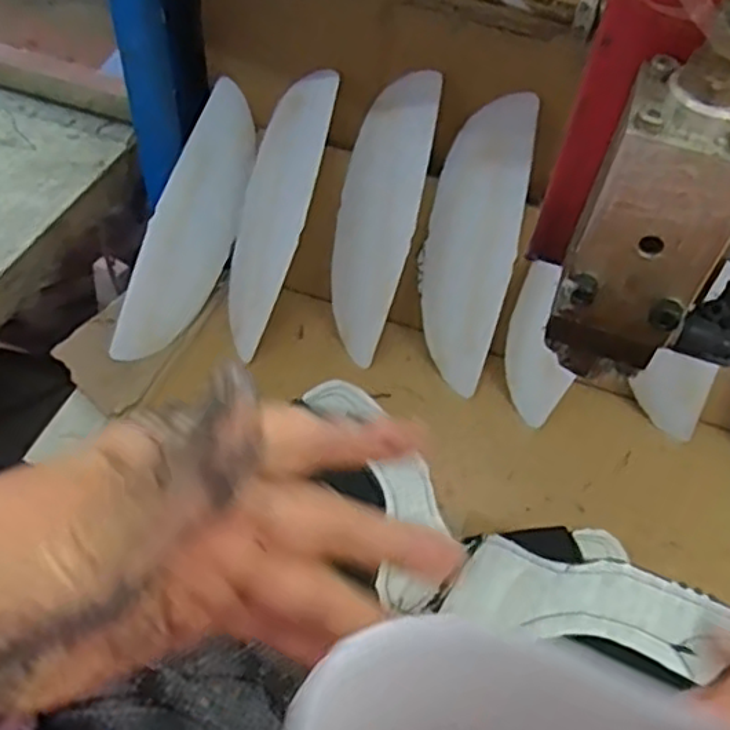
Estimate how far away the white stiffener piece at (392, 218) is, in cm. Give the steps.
Opposite edges: (422, 69), (358, 366)
True size ≈ 22.8 cm
Apparent size = √((422 − 358)² + (366 − 69)²) = 304 px
Focal length ≈ 780 px
Distance = focal length × true size ÷ apparent size = 780 × 22.8 ÷ 304 = 58.5 cm
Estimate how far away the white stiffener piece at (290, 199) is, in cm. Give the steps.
Opposite edges: (316, 71), (239, 358)
True size ≈ 22.6 cm
Apparent size = √((316 − 239)² + (358 − 71)²) = 297 px
Distance = focal length × true size ÷ apparent size = 780 × 22.6 ÷ 297 = 59.4 cm
